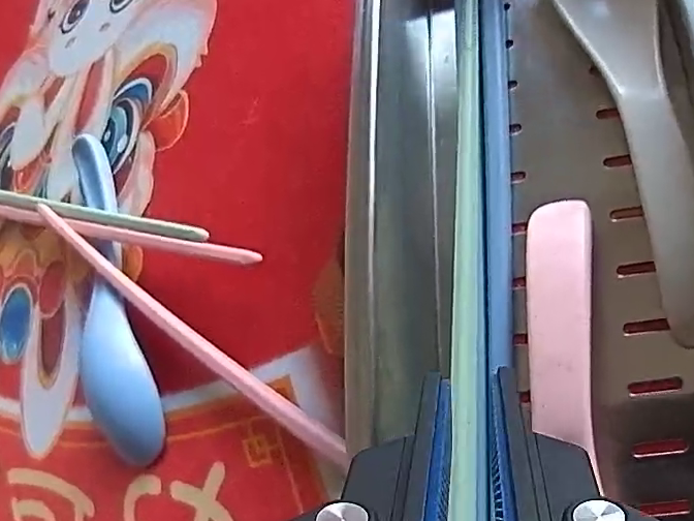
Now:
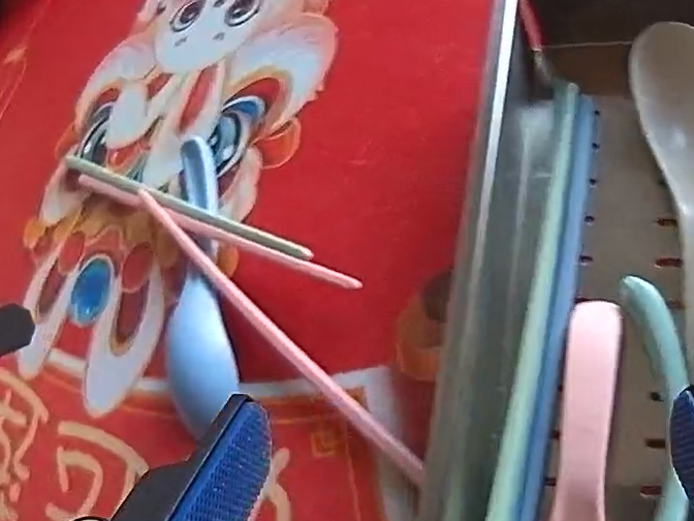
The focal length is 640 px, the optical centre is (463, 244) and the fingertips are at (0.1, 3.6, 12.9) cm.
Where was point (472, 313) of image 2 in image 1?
[374, 268]
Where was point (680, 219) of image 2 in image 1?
[619, 104]
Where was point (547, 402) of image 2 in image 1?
[502, 357]
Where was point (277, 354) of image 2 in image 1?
[190, 356]
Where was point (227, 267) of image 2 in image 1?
[132, 268]
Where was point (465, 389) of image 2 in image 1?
[381, 358]
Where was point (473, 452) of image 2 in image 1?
[413, 433]
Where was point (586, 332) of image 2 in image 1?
[545, 261]
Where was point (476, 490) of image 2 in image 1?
[428, 479]
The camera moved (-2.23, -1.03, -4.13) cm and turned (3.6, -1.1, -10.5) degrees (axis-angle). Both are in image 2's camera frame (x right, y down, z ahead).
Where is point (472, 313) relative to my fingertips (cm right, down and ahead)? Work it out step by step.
Match in image 1: (374, 268)
Lens distortion: small
Corrected for the turn = (374, 268) rotated by (-3.6, 1.1, 10.5) degrees = (380, 293)
Shift in x = 380 - 472 = -92 px
Pixels from centre = 380 - 463 = -83 px
Depth = (focal length · move right - pixels from centre · move ahead) / shift = (640 · (-2.23) - (-83) · (-4.13)) / (-92) = (-1427.2 - 342.79) / (-92) = -1769.99 / (-92) = 19.2 cm
Right of the camera = (x - centre x) · depth / focal length = (472 - 463) · 19.2 / 640 = 0.3 cm
Down from the camera = (y - centre y) · depth / focal length = (313 - 244) · 19.2 / 640 = 2.1 cm
From the fingertips = (right, down, depth) - fingertips = (0.3, 2.1, 19.2) - (0.1, 3.6, 12.9) = (0.2, -1.5, 6.3) cm
Between the fingers? no
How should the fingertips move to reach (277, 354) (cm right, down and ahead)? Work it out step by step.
Match in image 1: (190, 356)
Lens distortion: too large to triangulate
Depth by eye ≈ 25.4 cm
Right of the camera ≈ -7.7 cm
Down from the camera ≈ 4.6 cm
From the fingertips = (right, down, depth) - fingertips = (-7.7, 4.6, 25.4) - (0.1, 3.6, 12.9) = (-7.8, 1.0, 12.5) cm
Between the fingers? no
